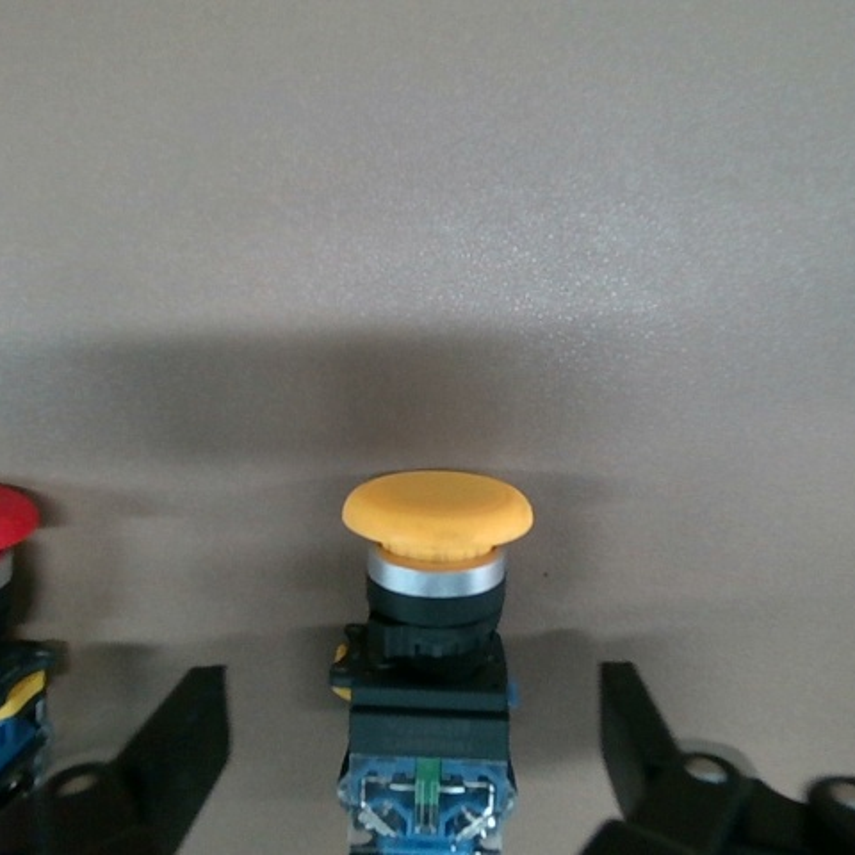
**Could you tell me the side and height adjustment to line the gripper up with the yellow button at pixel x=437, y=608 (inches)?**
0.2 in to the right and 1.0 in up

